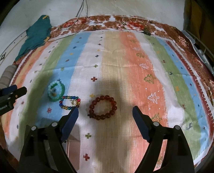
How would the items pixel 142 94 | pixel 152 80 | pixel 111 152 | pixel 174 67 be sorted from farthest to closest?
pixel 174 67
pixel 152 80
pixel 142 94
pixel 111 152

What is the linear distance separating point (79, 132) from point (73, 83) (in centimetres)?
15.8

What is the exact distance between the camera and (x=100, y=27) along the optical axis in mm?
539

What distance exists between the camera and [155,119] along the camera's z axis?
187mm

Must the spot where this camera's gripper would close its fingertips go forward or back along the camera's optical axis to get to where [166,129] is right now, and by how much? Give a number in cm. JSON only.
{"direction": "back", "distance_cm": 7.1}

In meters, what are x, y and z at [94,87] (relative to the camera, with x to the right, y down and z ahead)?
(-0.036, 0.002, 0.245)

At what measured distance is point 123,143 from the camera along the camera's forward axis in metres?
0.157

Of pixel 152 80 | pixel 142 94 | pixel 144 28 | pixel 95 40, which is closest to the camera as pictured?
pixel 142 94

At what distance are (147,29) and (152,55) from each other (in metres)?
0.399

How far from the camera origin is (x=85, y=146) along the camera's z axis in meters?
0.154

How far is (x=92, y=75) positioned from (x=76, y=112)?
18.3cm

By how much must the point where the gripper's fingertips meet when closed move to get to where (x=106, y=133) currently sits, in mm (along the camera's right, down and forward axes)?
(-1, 76, 44)

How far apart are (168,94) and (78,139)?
30.8 cm

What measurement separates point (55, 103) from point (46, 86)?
98 mm

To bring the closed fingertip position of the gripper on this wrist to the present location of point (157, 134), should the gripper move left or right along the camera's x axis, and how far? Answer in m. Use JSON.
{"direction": "right", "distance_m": 0.041}

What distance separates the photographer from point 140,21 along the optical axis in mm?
565

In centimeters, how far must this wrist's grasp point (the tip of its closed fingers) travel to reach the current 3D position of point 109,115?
7.3

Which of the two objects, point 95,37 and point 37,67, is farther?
point 95,37

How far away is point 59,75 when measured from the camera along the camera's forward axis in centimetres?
28.4

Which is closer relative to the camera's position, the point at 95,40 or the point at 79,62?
the point at 79,62

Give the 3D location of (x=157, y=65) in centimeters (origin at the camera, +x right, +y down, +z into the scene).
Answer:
(22.0, -9.1, 29.7)

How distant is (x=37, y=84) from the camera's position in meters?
0.261

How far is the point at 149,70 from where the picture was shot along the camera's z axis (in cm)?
27.9

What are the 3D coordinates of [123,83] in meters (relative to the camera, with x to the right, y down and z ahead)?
(0.049, -0.011, 0.249)

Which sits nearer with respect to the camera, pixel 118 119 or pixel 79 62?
pixel 118 119

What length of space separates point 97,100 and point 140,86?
138 mm

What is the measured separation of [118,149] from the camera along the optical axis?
5.88 inches
